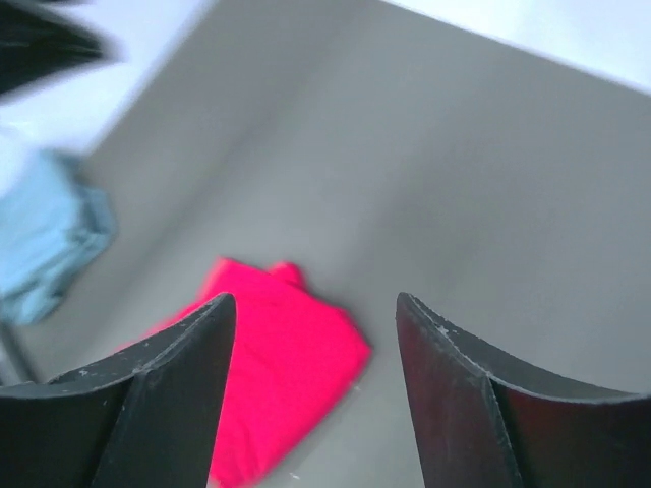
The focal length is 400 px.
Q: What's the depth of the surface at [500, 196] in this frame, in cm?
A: 39.8 centimetres
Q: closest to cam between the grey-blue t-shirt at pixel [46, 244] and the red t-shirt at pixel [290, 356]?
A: the red t-shirt
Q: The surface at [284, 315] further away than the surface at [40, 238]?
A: nope
